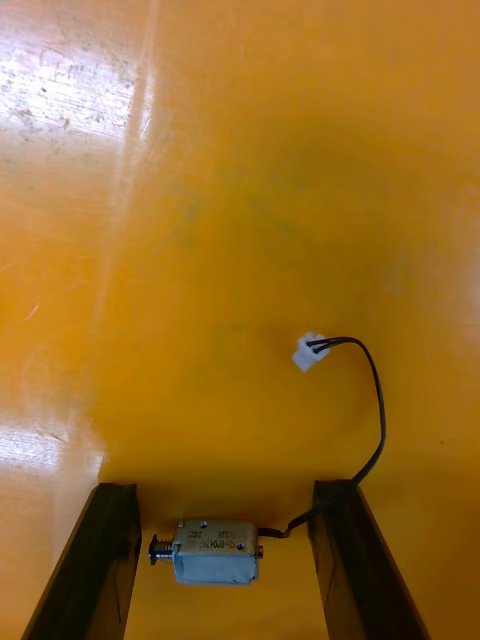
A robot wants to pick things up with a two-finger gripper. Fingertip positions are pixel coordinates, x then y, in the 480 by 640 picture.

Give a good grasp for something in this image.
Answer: [[206, 493], [206, 590]]

